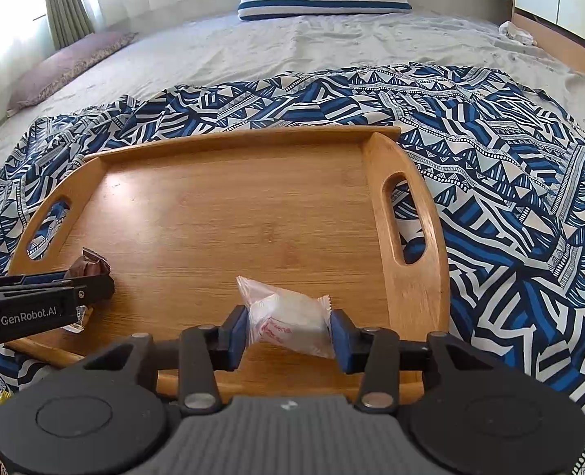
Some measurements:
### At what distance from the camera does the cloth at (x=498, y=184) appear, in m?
Roughly 0.245 m.

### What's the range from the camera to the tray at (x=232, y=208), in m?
Roughly 0.246 m.

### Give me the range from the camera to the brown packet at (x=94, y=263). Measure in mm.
Roughly 192 mm.

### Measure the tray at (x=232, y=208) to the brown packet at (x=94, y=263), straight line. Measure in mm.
Roughly 120 mm.

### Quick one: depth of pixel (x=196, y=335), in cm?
Roughly 8.7 cm.

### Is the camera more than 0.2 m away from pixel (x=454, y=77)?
Yep.

